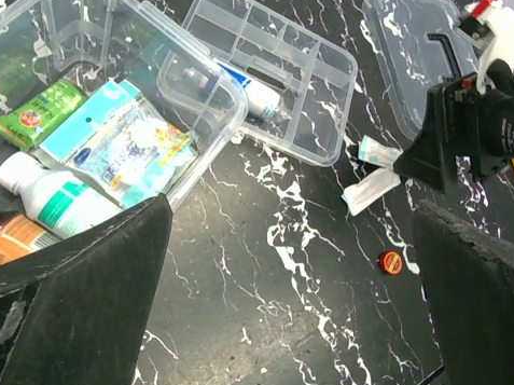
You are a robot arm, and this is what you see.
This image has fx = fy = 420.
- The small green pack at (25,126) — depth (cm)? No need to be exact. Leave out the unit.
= 34
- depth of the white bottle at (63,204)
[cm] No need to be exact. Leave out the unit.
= 31
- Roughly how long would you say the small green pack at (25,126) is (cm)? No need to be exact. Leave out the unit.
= 7
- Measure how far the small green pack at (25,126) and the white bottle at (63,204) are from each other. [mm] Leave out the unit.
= 78
